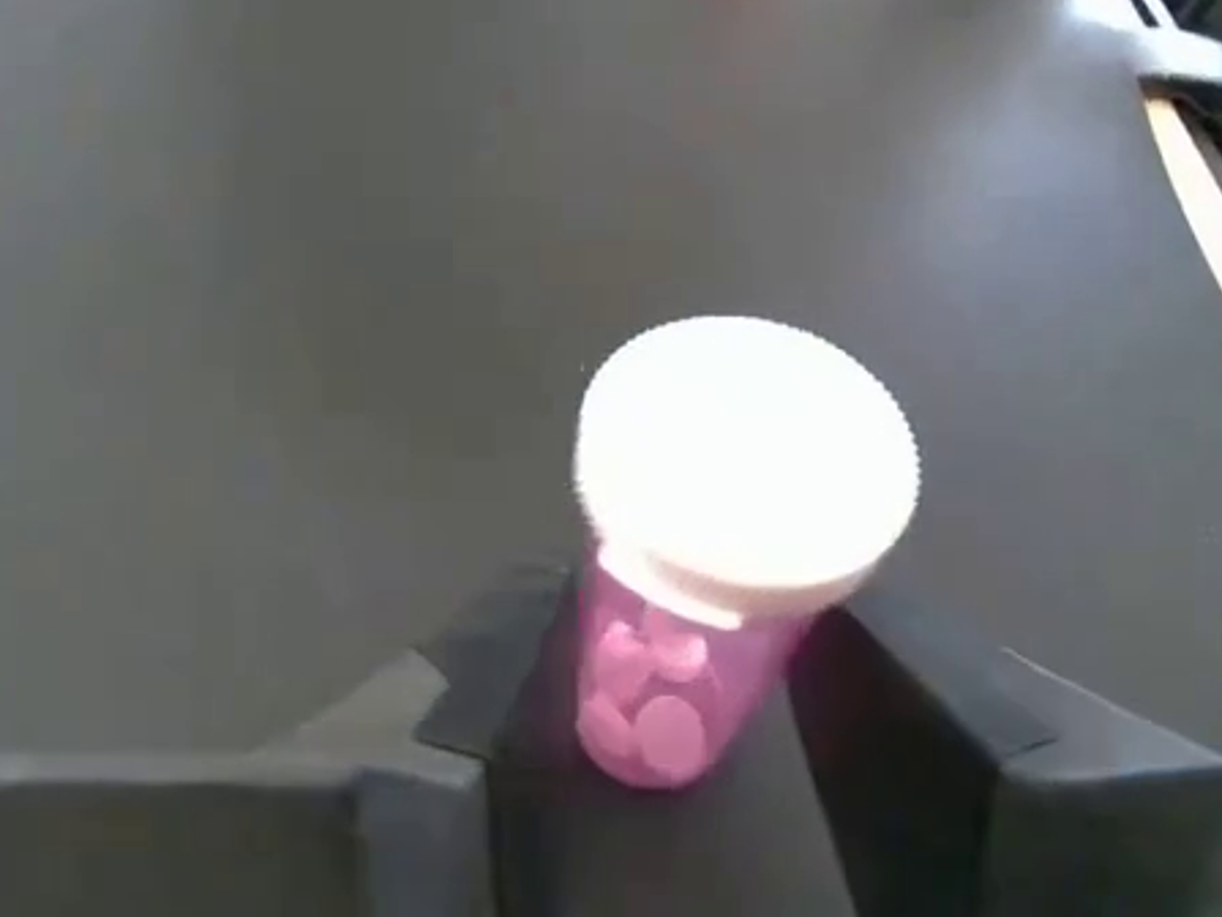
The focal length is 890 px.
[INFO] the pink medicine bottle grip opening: 22 mm
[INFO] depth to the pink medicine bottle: 69 mm
